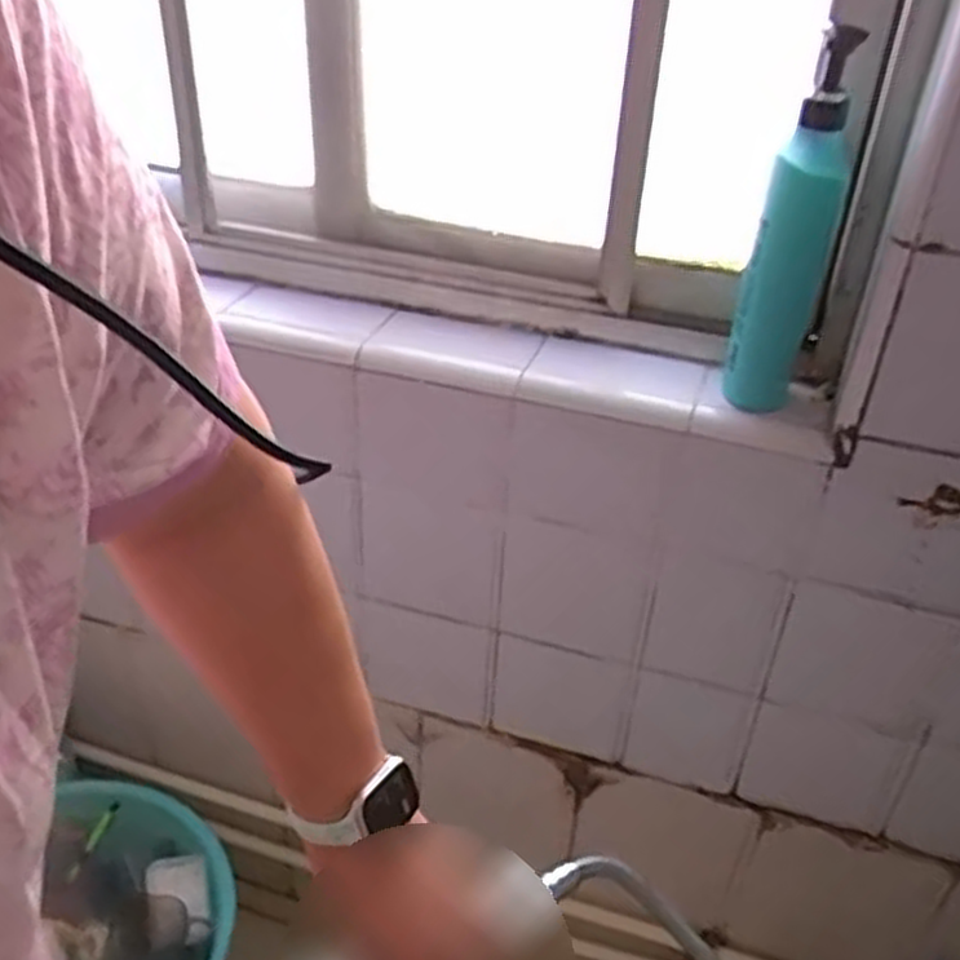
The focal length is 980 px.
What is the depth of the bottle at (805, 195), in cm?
78.7
